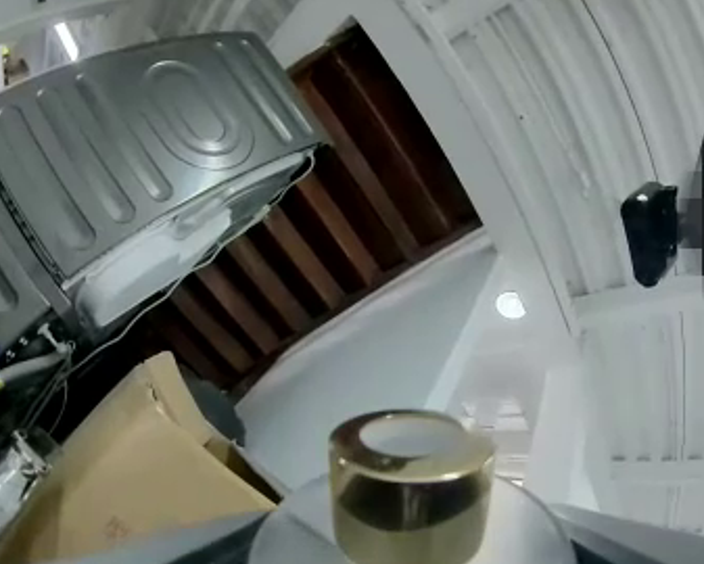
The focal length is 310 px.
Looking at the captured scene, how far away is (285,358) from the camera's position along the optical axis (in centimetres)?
221.8

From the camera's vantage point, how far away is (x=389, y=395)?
1.106m

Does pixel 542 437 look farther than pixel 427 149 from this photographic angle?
No

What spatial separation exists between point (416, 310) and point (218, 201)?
114.0 cm

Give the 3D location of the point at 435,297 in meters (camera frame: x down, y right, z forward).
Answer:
(0.075, 0.441, 1.647)

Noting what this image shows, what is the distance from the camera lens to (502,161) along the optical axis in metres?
1.413

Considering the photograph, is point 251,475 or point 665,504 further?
point 665,504

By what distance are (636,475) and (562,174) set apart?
116.07 inches

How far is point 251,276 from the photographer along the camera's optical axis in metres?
1.994

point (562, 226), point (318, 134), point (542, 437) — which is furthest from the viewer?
point (562, 226)

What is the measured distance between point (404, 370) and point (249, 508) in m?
0.948

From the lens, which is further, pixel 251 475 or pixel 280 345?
pixel 280 345

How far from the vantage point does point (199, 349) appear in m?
2.228

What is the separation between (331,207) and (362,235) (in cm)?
24.4

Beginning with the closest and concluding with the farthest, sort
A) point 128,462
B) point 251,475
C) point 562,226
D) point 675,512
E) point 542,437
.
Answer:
point 128,462
point 251,475
point 542,437
point 562,226
point 675,512

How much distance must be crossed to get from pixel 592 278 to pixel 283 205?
194.4 cm

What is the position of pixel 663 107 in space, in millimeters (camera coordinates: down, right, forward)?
(-928, 1368, 1016)

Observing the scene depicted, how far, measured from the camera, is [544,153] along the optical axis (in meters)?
1.478

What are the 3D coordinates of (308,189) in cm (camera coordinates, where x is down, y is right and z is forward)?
(-52.8, -25.2, 183.9)

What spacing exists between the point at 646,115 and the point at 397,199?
4.522ft

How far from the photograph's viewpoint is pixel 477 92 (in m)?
1.321

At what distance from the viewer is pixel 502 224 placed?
1.567 m

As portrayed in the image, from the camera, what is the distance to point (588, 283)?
1664 mm
